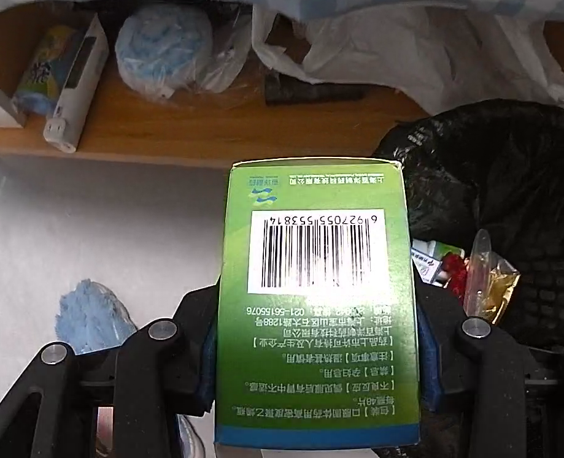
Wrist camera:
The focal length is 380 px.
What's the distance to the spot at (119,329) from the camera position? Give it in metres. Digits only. 0.408
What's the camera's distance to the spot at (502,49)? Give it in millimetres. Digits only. 227
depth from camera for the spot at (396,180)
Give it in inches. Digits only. 3.7
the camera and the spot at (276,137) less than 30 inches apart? Yes.
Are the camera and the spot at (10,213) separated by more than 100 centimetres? No.
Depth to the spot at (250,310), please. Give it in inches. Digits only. 3.4
